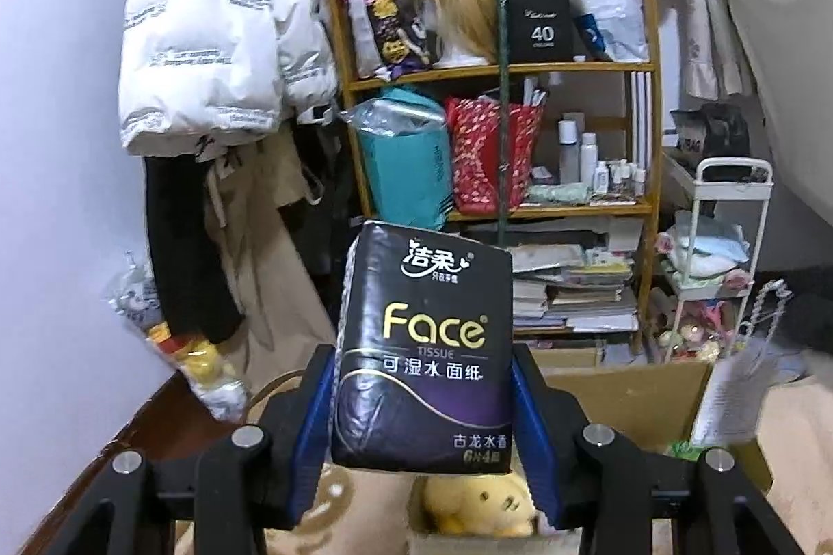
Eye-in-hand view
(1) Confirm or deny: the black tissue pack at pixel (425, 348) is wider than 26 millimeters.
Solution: yes
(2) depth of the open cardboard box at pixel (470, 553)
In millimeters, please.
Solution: about 204 millimeters
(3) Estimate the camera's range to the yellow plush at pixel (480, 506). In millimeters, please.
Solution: about 251 millimeters
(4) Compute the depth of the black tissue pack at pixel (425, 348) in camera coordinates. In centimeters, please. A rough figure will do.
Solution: about 10 centimeters
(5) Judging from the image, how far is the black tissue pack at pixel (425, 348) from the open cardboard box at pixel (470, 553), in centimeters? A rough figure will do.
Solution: about 19 centimeters
